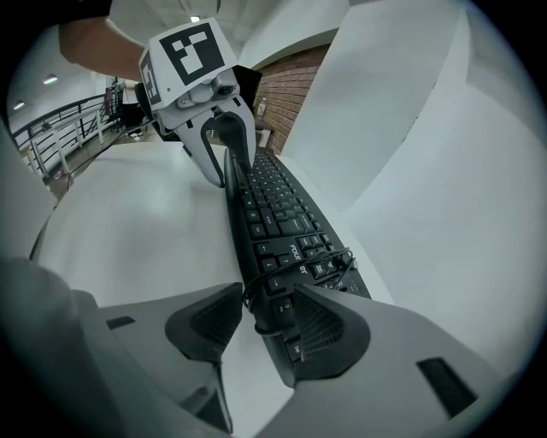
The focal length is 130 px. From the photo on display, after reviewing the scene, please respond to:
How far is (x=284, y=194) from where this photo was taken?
18.9cm

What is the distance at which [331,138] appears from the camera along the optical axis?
31.0 centimetres

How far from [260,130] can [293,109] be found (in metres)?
0.306

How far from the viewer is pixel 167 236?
13.2 centimetres

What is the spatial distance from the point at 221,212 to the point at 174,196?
0.083m

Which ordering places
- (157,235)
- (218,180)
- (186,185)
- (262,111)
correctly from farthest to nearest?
(262,111)
(186,185)
(218,180)
(157,235)

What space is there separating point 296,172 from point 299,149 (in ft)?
0.413

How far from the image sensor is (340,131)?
0.920ft

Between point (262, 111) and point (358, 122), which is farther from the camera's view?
point (262, 111)

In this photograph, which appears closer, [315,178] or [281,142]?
[315,178]

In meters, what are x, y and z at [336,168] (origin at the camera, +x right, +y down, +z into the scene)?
(0.167, -0.134, 0.307)

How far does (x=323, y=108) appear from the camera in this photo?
0.320 m

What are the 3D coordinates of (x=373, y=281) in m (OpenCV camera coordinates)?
(0.194, 0.121, 0.199)

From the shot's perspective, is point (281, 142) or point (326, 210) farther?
point (281, 142)

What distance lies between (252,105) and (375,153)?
1.575 metres

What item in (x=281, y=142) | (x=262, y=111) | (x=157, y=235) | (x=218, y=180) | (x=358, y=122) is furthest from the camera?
(x=262, y=111)

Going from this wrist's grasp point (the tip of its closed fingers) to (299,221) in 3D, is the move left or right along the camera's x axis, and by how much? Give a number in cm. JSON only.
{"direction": "right", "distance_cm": 4.0}

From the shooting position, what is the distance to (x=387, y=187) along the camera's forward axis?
19.9 cm

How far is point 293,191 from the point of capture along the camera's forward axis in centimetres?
20.1

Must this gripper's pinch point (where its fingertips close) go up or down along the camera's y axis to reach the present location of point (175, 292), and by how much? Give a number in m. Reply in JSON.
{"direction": "down", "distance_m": 0.021}

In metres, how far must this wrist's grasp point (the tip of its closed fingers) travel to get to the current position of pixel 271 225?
0.066

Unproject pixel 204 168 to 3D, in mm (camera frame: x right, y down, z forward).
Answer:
(-90, -66, 151)

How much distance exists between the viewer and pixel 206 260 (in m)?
0.135

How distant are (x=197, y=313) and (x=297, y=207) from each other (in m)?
0.155

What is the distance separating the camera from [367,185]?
0.773ft

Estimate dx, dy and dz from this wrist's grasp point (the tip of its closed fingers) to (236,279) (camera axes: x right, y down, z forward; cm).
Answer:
(-3.4, 1.5, 2.8)

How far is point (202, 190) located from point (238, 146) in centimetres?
9.5
